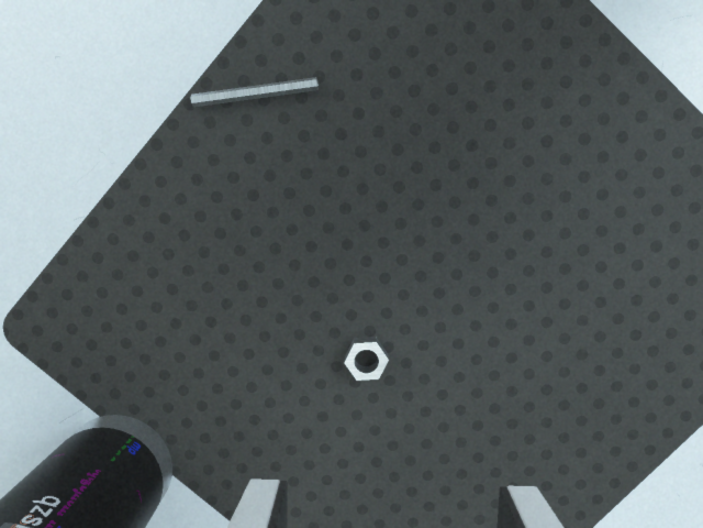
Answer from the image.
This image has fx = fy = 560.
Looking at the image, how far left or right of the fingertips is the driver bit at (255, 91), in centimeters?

Approximately 6.0 cm to the left.

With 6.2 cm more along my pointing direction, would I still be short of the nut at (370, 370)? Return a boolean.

True

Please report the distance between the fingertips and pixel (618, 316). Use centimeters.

roughly 18.0 cm

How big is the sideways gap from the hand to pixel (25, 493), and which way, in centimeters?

Probably 14.3 cm to the left.

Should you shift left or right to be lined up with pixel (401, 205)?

Right for pixel (401, 205).

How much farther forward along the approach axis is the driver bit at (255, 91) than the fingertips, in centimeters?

The driver bit at (255, 91) is 12.5 cm ahead.

